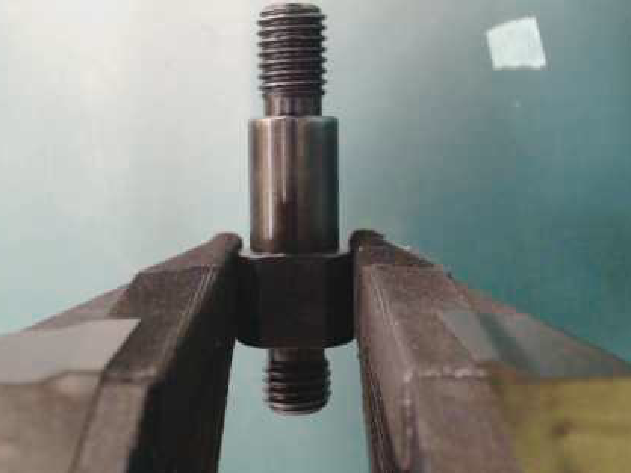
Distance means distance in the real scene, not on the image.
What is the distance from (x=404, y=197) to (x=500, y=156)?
2.1 cm

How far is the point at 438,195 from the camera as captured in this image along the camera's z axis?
206 mm

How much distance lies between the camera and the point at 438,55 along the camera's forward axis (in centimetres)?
21.0

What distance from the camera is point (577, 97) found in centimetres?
20.1

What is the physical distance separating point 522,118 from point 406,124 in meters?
0.024

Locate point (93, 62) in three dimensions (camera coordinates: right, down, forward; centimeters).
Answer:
(-5.2, -4.1, 23.2)

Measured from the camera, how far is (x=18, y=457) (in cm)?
7.0

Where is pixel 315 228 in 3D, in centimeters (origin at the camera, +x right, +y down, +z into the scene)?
(0.0, -0.1, 15.6)

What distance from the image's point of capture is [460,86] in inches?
8.17

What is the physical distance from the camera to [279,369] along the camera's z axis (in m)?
0.159

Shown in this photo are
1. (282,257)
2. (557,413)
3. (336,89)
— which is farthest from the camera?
(336,89)

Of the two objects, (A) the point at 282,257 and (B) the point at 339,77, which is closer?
(A) the point at 282,257

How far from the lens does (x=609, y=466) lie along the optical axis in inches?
2.73

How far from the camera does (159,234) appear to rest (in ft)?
0.718

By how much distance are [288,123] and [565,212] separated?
7.0cm

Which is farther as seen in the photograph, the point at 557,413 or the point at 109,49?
the point at 109,49

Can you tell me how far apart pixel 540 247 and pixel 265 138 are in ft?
0.231

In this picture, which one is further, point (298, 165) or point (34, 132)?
point (34, 132)

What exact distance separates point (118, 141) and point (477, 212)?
8.3cm

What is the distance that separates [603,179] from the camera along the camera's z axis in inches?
7.75

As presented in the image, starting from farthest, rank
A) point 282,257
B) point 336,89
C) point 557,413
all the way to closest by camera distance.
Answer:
point 336,89 → point 282,257 → point 557,413

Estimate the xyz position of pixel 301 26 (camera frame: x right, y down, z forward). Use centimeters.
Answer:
(-0.2, -3.4, 15.7)

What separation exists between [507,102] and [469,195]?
21mm
